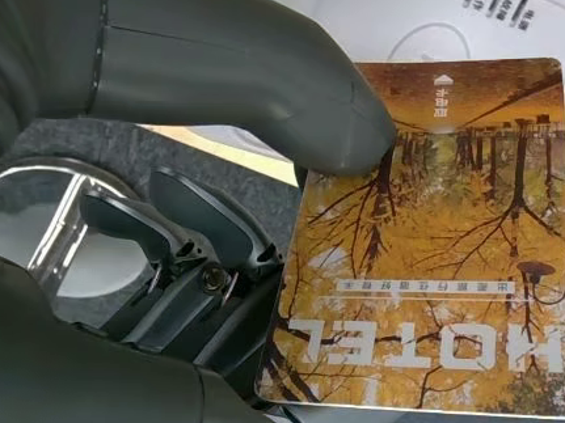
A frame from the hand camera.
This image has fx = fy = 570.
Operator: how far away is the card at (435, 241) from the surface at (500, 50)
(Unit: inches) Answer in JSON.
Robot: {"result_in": 3.3}
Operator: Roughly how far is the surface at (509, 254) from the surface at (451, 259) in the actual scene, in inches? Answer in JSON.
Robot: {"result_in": 0.5}
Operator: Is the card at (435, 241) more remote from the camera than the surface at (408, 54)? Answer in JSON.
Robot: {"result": false}
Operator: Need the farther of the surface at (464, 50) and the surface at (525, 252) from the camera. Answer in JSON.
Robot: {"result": "surface at (464, 50)"}
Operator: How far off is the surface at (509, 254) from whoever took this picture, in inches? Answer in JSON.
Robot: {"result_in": 4.3}
